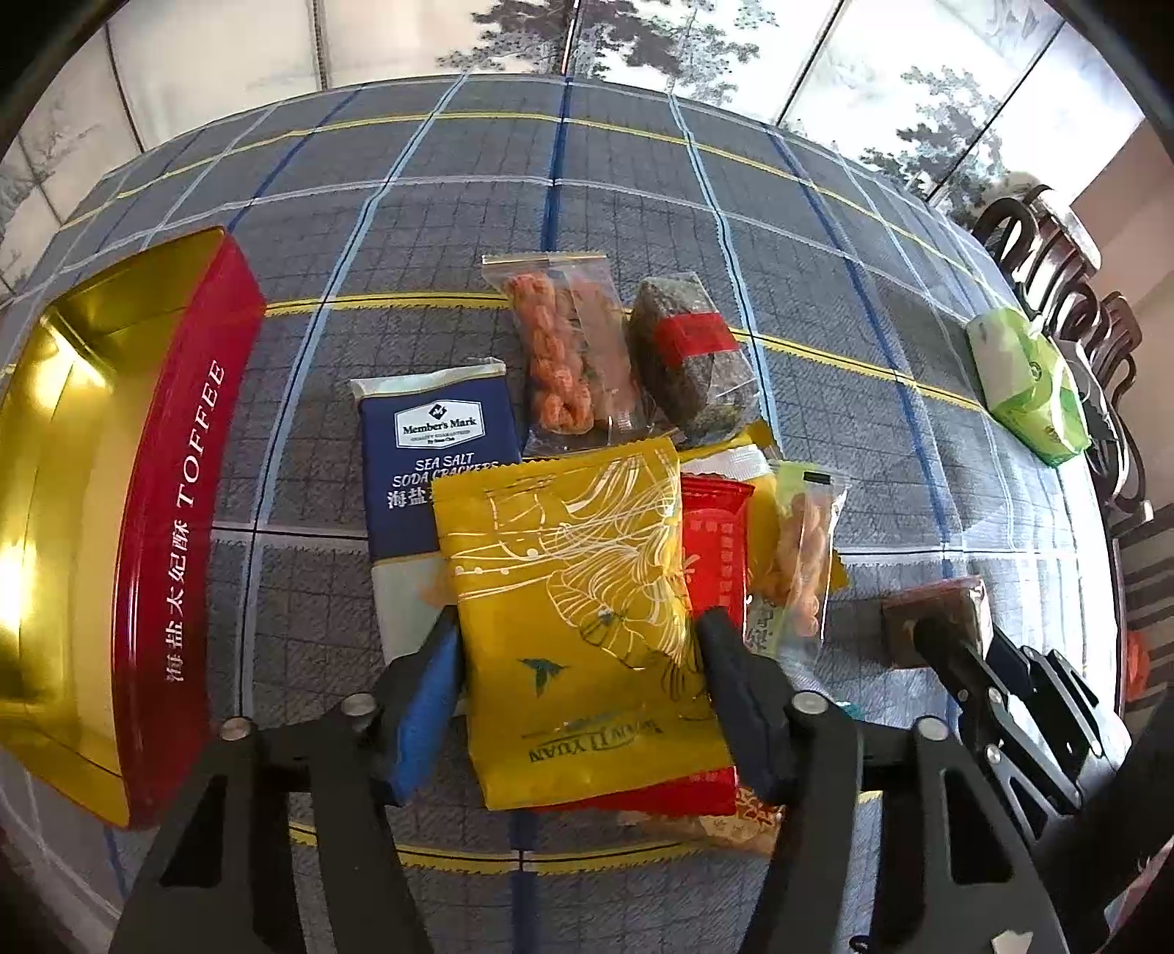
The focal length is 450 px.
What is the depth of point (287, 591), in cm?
13.2
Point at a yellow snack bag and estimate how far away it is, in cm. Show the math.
Pixel: (588, 697)
Endpoints: (464, 646), (688, 606)
Apparent span = √((688 − 464)² + (646 − 606)²) = 228 px
Real span ≈ 5.7 cm
Distance = focal length × real span ÷ apparent span = 450 × 5.7 ÷ 228 = 11.2 cm
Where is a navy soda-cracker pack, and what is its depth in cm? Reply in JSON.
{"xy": [442, 422], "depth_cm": 14.4}
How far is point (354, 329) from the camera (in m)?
0.169
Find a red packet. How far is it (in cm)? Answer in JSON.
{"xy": [711, 501], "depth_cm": 13.7}
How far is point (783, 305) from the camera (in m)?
0.218
